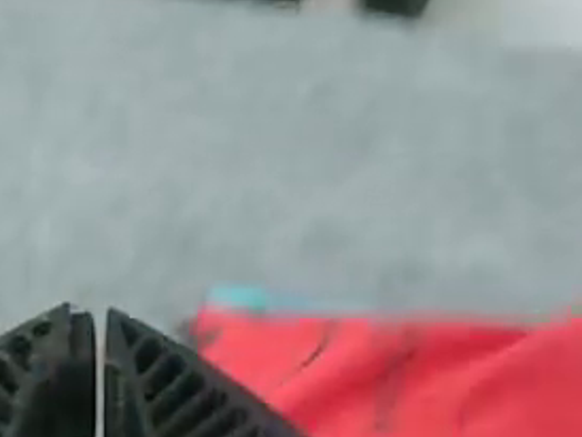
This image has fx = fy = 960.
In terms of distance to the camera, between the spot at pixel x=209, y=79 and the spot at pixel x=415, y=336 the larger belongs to the spot at pixel x=209, y=79.
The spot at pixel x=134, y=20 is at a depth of 0.502m.
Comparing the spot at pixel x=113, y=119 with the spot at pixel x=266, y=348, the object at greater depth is the spot at pixel x=113, y=119.
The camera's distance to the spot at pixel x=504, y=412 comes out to 0.382m.
